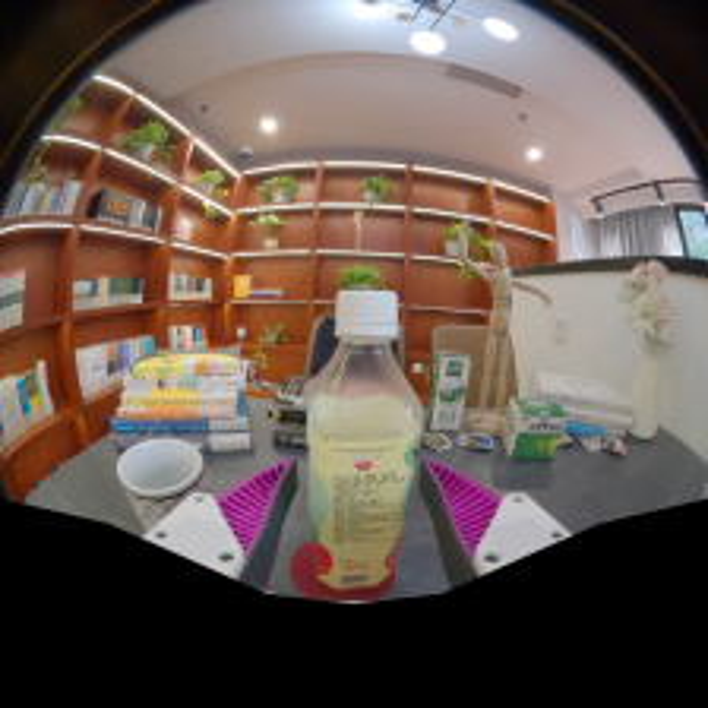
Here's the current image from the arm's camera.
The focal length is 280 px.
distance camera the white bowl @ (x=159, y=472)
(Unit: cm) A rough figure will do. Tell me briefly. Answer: Relative to the camera, the white bowl @ (x=159, y=472) sits at a depth of 18 cm.
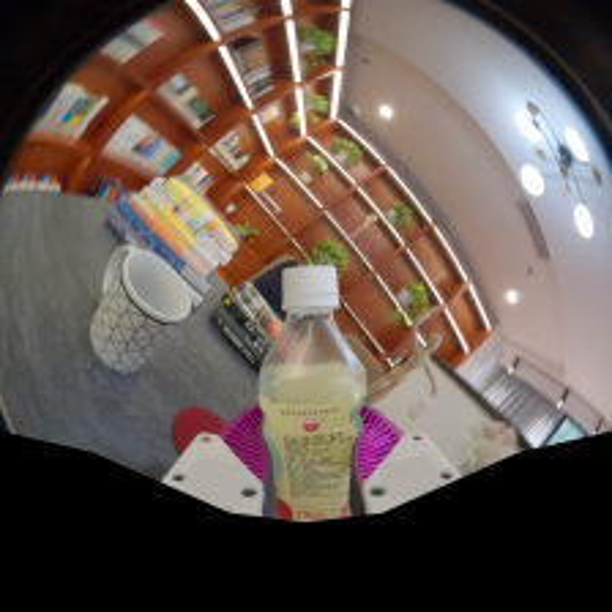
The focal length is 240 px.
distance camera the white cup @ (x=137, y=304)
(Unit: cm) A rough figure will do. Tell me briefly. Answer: Relative to the camera, the white cup @ (x=137, y=304) sits at a depth of 14 cm.
